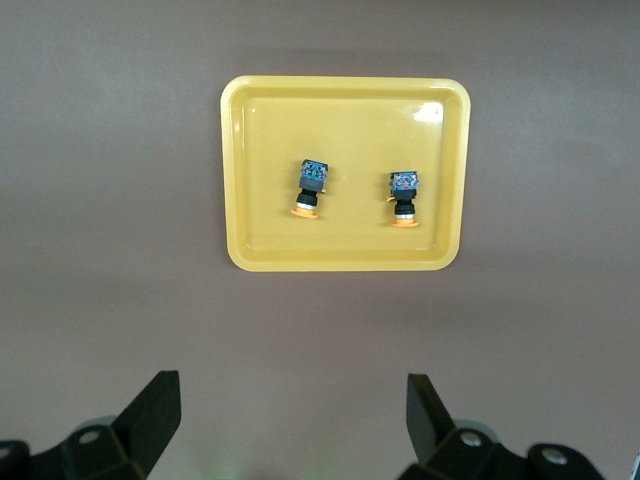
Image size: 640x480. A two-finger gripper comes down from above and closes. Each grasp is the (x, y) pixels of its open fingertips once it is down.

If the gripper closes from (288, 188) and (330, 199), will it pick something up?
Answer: Yes

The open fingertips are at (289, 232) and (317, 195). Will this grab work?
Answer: No

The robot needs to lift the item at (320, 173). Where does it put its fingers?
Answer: [[291, 183], [330, 193]]

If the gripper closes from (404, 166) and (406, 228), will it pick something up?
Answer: Yes

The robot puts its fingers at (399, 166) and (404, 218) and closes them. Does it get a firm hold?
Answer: No

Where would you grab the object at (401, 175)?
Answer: [[382, 199], [420, 197]]

